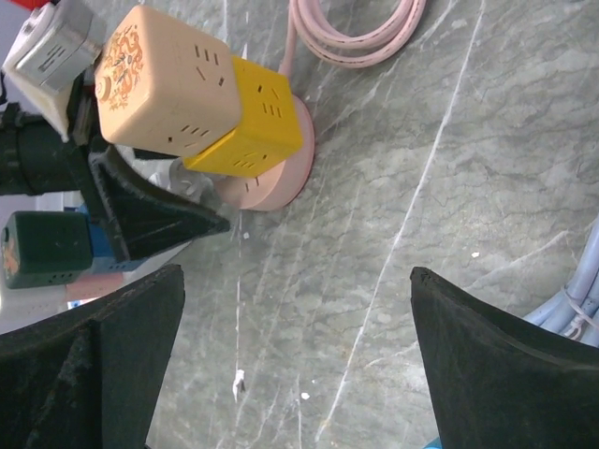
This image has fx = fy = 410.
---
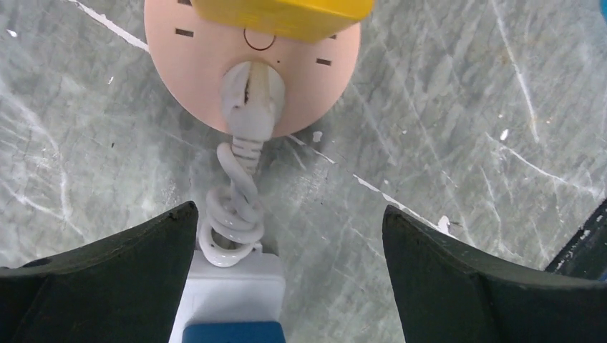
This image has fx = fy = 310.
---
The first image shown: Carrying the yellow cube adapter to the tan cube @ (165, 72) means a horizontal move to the left in the frame.
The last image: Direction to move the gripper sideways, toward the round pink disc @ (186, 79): left.
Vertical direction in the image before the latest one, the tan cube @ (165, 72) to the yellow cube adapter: down.
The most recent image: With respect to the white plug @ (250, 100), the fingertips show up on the right side of the frame.
